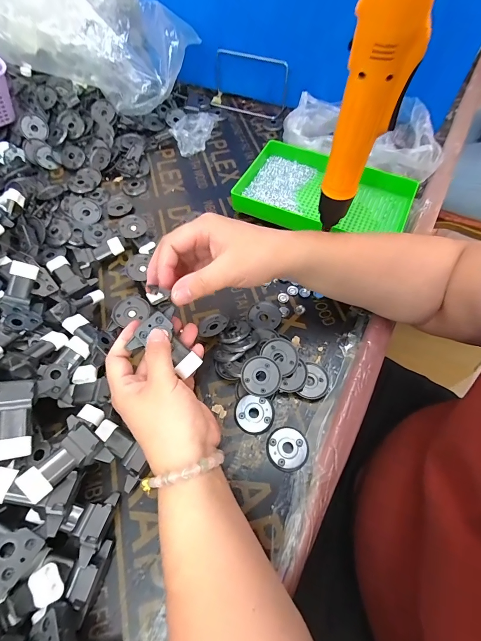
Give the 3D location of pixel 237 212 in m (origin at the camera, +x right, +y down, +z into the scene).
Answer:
(-0.004, -0.168, 0.487)

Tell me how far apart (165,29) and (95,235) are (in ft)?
1.262

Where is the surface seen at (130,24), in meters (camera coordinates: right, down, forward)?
(-0.191, -0.514, 0.548)

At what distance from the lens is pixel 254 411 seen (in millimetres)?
337

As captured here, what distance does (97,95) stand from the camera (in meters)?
0.593

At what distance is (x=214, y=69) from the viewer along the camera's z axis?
633 millimetres

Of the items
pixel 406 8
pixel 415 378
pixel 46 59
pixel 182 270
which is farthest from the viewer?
pixel 46 59

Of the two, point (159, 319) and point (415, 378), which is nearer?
point (159, 319)

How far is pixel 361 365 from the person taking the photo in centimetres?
35.9

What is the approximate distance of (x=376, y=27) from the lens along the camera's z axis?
0.185 meters

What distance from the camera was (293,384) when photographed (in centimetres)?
34.8

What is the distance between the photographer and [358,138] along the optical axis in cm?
25.3

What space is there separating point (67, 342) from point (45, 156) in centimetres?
39.9

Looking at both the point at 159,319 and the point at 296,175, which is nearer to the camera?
the point at 159,319

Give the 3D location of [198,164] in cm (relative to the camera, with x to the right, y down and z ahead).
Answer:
(-7.4, -27.5, 55.5)

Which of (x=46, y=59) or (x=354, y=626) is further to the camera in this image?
(x=46, y=59)

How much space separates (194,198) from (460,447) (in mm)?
468

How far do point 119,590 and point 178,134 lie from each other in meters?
0.651

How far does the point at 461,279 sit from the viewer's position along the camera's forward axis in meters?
0.339

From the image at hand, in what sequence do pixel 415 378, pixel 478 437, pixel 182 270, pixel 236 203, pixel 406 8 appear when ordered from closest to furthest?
pixel 406 8 → pixel 478 437 → pixel 182 270 → pixel 236 203 → pixel 415 378

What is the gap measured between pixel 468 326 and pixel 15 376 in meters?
0.464

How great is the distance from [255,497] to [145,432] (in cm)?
13.5

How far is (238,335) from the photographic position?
0.363 metres
